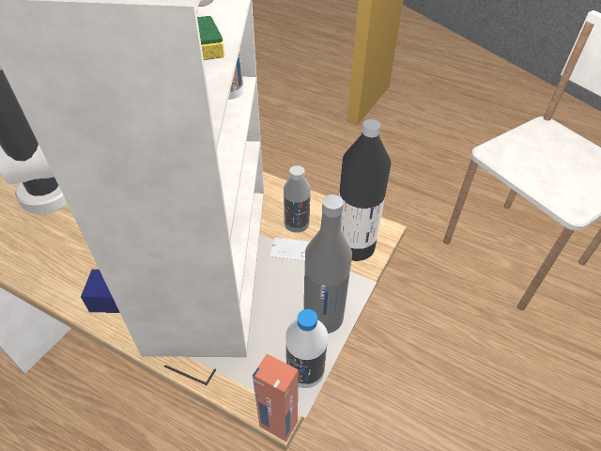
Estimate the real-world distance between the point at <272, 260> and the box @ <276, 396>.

About 388 mm

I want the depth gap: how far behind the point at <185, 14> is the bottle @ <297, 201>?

About 572 mm

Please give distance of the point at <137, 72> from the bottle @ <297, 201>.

About 558 mm

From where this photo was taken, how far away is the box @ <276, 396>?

About 639 mm

